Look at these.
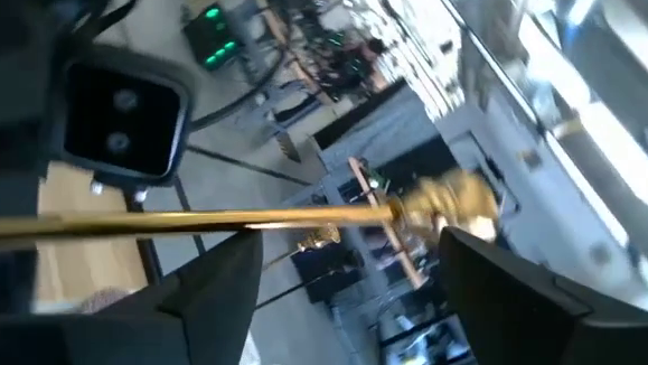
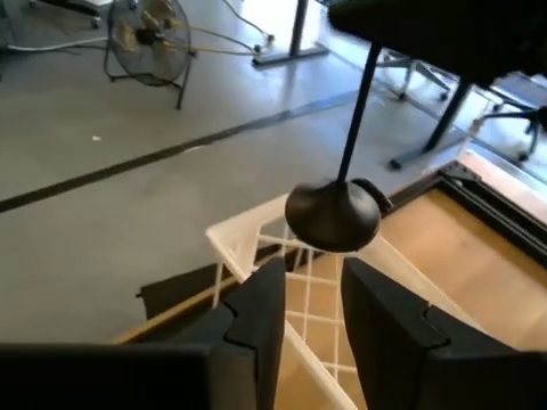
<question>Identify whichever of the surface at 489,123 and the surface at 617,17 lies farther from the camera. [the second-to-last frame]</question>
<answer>surface at 489,123</answer>
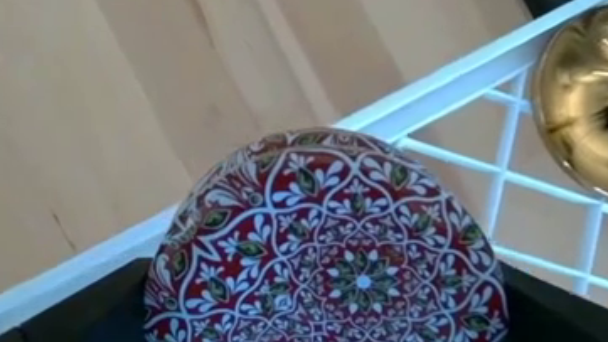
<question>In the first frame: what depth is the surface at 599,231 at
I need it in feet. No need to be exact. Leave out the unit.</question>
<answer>11</answer>
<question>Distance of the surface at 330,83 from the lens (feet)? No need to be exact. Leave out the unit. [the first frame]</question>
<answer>13</answer>
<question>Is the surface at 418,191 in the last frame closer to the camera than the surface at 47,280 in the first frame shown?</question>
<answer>Yes.</answer>
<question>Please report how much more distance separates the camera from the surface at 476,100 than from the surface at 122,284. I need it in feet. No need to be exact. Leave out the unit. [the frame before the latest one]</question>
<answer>5</answer>
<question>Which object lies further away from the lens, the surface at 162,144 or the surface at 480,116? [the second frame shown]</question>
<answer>surface at 480,116</answer>
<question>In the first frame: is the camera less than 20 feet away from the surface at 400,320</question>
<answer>Yes.</answer>
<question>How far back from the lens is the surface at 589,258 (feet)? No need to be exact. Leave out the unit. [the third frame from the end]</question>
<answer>11</answer>
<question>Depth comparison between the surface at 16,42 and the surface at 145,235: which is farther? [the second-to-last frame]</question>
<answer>surface at 16,42</answer>
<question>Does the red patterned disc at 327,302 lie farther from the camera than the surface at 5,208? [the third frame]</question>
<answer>No.</answer>
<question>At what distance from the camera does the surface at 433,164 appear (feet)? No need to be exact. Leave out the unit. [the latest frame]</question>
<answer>1</answer>
